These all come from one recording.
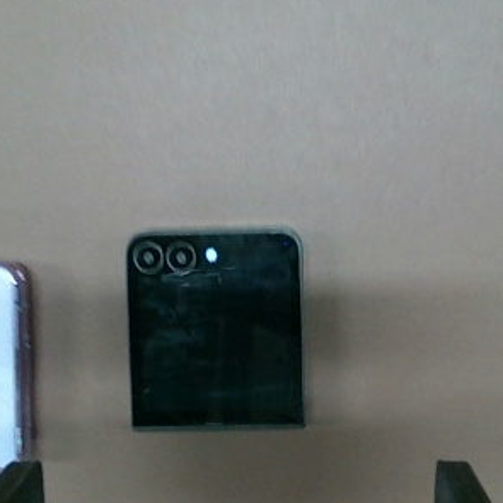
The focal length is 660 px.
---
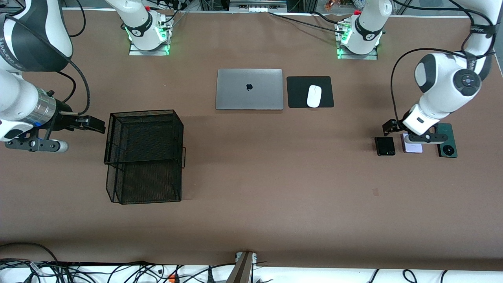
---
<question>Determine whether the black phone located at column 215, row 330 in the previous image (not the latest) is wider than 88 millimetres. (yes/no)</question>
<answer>No</answer>
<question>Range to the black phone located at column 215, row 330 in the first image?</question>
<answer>267 millimetres</answer>
